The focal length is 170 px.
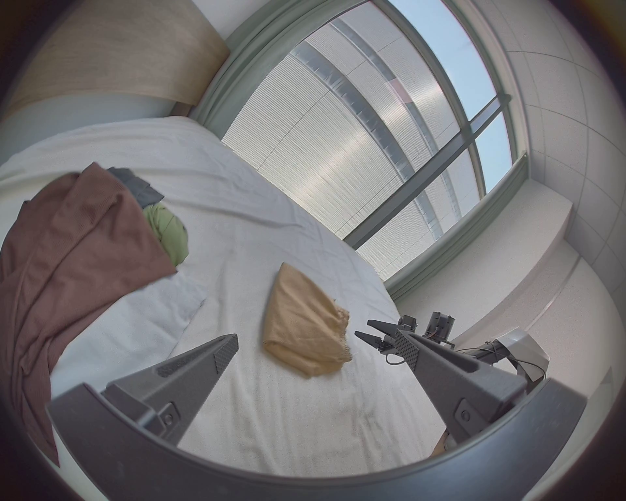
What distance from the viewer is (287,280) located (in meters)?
0.426

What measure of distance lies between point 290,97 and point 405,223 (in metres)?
1.411

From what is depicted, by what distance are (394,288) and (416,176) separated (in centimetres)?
121.7

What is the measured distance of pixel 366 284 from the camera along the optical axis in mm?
1054

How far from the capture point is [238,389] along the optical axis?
0.655 ft

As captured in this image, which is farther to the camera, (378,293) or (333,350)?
(378,293)

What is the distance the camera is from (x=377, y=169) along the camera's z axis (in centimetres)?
123.4

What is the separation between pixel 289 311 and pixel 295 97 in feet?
4.033

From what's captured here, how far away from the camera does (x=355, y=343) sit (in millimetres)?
499

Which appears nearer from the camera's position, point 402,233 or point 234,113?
point 234,113

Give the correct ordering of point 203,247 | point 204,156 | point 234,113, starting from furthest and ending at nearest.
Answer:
1. point 234,113
2. point 204,156
3. point 203,247

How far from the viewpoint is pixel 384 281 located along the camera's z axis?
73.31 inches

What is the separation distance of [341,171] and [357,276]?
30.57 inches

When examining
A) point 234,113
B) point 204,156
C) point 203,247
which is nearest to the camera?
point 203,247

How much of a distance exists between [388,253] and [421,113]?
52.36 inches

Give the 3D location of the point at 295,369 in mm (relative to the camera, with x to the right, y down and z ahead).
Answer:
(-34, 239, 300)

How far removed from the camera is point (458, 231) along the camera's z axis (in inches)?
58.51

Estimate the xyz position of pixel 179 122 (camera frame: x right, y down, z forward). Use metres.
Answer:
(-0.662, -0.638, 0.572)

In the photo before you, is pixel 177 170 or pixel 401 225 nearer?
pixel 177 170

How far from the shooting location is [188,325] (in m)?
0.212

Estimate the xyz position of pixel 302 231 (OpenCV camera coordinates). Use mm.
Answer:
(-49, -98, 833)

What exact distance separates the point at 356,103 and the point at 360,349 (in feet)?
4.673

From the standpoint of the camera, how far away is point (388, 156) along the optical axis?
1.178m
